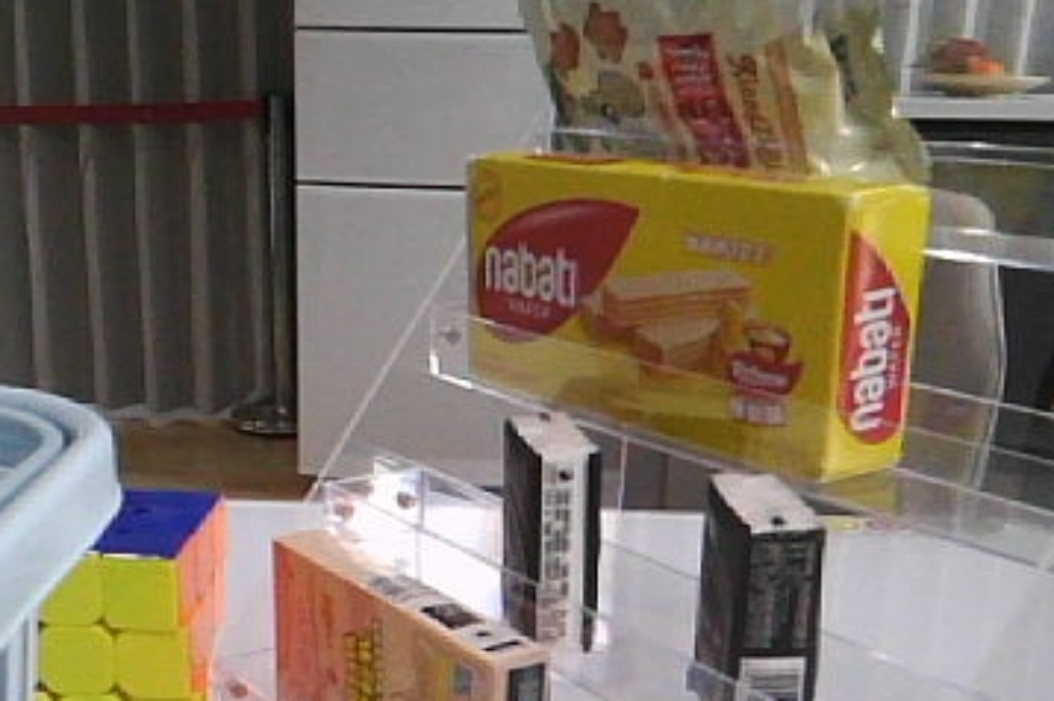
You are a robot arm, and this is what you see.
The camera is separated from the orange box at (407, 684) by five hundred sixteen millimetres.
Relative to the camera, the puzzle cube sits at a depth of five hundred sixty-three millimetres.
The estimated depth of the nabati box at (702, 307) from the camera is four hundred eighty-five millimetres.
The physical length of the similar dark packet comes to roughly eighty millimetres.
Of the similar dark packet and the tissue, the one with the larger depth is the similar dark packet.
